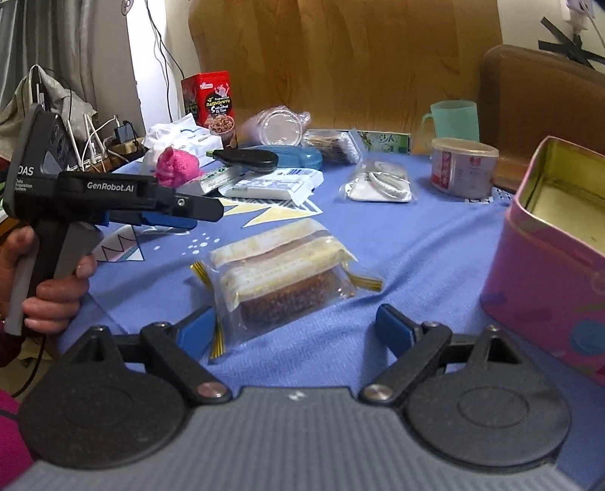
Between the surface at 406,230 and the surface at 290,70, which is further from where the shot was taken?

the surface at 290,70

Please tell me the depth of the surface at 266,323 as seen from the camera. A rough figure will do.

approximately 153 mm

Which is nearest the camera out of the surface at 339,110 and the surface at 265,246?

the surface at 265,246

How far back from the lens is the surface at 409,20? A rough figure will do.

approximately 372 mm

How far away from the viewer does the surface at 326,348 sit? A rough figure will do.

approximately 142 mm

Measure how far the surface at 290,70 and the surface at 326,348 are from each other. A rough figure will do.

approximately 628 mm

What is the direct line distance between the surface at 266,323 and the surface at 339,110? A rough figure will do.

approximately 543 mm

